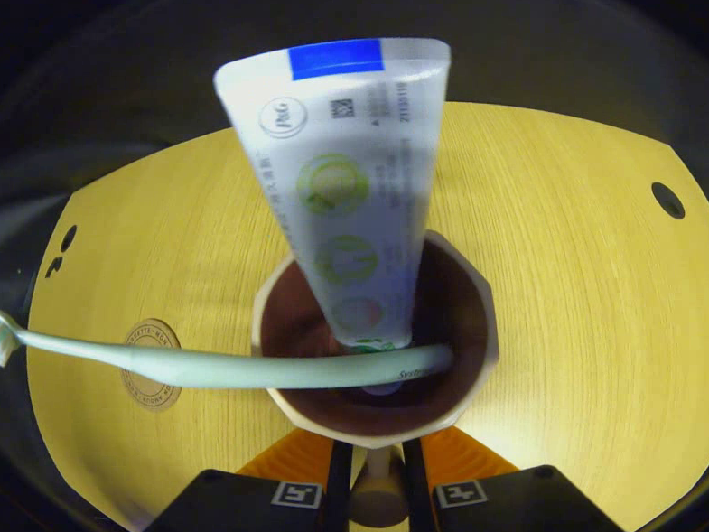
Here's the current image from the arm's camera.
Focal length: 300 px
1. Give a pixel on the desktop, and its distance along the optical axis in cm. Return JSON.
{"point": [588, 307], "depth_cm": 15.0}
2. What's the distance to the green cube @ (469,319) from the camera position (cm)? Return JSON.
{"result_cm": null}
3. Find a coaster. Give the pixel, then the depth in cm. Return JSON.
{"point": [153, 399], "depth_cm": 17.7}
4. Find the toothpaste. Give the pixel, then the depth in cm. Return JSON.
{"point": [344, 190], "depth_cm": 6.3}
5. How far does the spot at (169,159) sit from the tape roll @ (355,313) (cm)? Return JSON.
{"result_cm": null}
